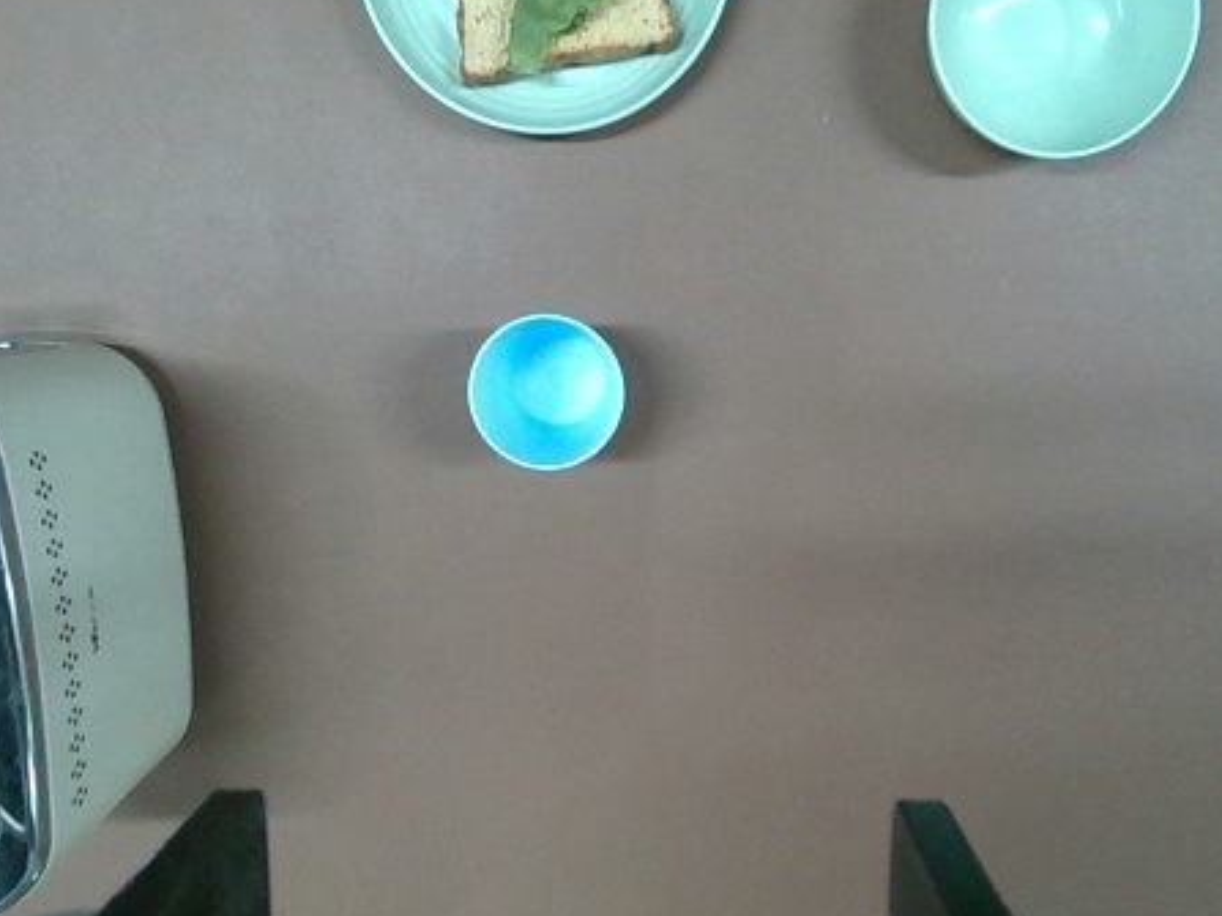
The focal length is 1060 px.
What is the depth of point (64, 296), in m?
0.596
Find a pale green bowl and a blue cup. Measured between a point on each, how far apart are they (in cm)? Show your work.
Pale green bowl: at (1062, 28), depth ≈ 56.6 cm
Blue cup: at (545, 378), depth ≈ 60.1 cm
Difference across the image ≈ 33.6 cm
Depth difference = 60.1 − 56.6 = 3.5 cm
Straight-line distance = √(difference across the image² + depth difference²) = √(33.6² + 3.5²) = 33.8 cm
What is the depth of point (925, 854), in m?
0.132
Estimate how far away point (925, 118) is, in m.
0.581
